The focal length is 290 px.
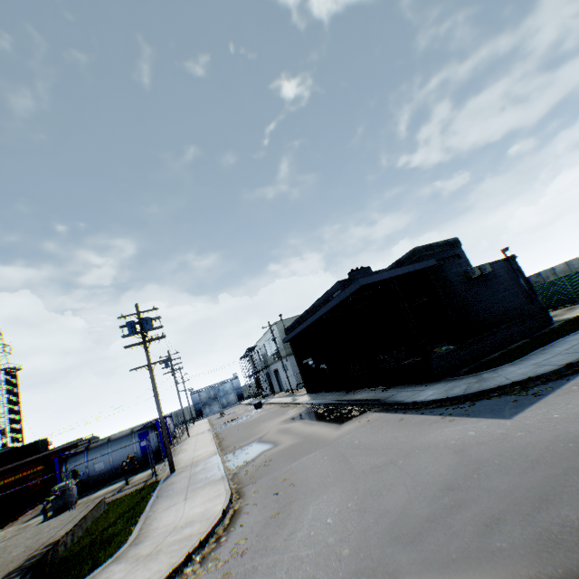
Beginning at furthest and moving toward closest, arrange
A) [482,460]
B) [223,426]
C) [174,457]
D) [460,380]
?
[223,426] → [174,457] → [460,380] → [482,460]

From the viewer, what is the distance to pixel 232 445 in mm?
18172

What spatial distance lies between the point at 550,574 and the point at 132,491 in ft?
57.0

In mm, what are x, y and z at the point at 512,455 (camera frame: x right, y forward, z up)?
(4468, 5801, -3326)

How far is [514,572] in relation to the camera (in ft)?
11.2

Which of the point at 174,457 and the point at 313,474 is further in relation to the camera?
the point at 174,457

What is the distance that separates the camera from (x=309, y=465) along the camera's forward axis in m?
9.53

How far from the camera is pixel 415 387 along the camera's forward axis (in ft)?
46.7

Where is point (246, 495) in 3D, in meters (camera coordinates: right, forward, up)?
(-1.33, 8.98, -6.39)

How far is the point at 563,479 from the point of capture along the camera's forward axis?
4.61m

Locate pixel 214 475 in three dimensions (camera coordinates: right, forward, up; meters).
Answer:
(-3.06, 11.87, -7.62)

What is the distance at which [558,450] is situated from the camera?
5391 millimetres

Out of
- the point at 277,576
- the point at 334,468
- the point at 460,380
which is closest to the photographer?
the point at 277,576

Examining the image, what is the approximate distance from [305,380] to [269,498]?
2225 centimetres

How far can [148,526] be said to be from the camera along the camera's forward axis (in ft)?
28.8

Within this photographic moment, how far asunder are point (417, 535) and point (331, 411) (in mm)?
13236

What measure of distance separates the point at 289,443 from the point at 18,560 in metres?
9.36

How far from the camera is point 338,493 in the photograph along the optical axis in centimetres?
691

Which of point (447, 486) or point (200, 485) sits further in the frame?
point (200, 485)

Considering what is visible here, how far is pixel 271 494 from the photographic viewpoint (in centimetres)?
833

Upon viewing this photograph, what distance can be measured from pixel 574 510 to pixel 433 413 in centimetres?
633

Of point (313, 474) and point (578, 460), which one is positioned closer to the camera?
point (578, 460)

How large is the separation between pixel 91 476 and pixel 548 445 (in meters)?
26.6
